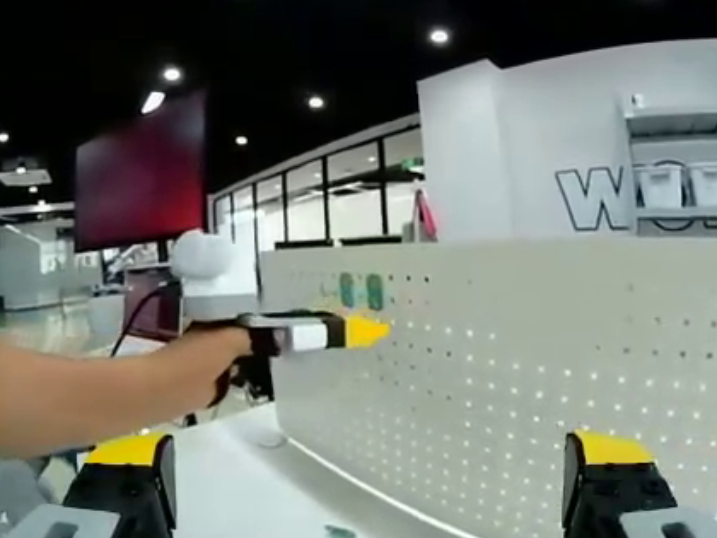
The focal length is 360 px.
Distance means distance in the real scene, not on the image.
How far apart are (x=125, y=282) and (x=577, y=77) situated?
119.68 inches

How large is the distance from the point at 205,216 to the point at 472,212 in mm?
2268

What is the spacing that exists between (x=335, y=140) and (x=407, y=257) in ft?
15.21

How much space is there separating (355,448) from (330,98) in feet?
13.99

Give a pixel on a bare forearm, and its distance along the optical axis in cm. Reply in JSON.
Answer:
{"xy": [74, 386], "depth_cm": 20.0}

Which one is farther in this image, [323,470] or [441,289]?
[323,470]

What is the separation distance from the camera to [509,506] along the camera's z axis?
12.22 inches

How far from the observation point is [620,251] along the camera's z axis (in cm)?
22.8

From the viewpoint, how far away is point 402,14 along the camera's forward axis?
2464 millimetres

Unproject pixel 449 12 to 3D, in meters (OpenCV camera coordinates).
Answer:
(0.750, -2.164, 2.411)

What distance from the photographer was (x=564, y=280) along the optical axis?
0.27 metres

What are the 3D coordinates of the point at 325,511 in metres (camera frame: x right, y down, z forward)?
(-0.051, 0.349, 0.435)

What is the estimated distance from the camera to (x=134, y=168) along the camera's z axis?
2.624 feet

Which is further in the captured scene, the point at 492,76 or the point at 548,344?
the point at 492,76

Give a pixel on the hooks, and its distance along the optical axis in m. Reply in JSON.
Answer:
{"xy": [371, 291], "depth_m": 0.437}

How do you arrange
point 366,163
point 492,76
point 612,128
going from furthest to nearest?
point 366,163 → point 492,76 → point 612,128

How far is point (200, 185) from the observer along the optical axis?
28.94 inches

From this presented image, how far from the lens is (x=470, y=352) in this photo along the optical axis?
0.34 metres

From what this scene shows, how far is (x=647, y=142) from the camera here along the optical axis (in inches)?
69.66
